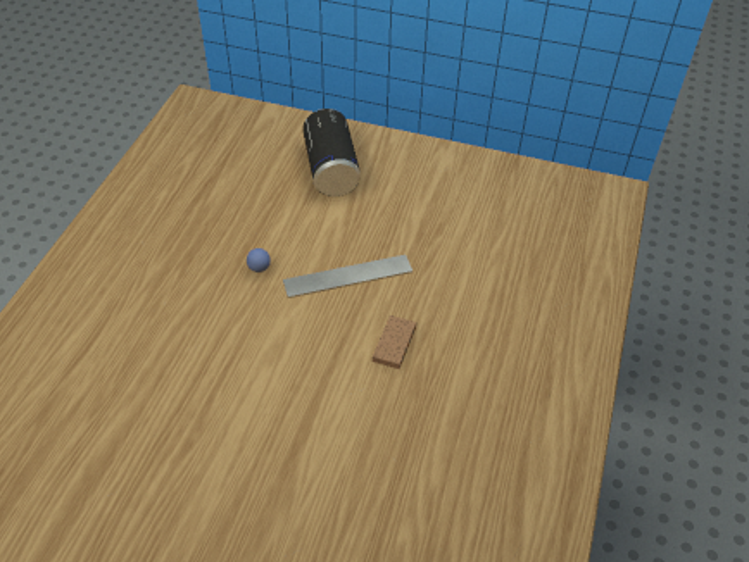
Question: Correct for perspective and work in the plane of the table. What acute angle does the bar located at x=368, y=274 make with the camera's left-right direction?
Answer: 17 deg

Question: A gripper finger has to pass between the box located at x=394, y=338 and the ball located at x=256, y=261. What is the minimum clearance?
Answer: 0.17 m

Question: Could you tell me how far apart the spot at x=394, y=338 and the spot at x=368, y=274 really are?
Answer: 0.11 m

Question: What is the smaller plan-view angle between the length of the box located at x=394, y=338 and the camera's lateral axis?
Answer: 71 deg

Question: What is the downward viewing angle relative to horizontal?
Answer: 48 deg

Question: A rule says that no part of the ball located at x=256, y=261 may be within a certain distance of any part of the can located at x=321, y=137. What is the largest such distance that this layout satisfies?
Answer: 0.13 m

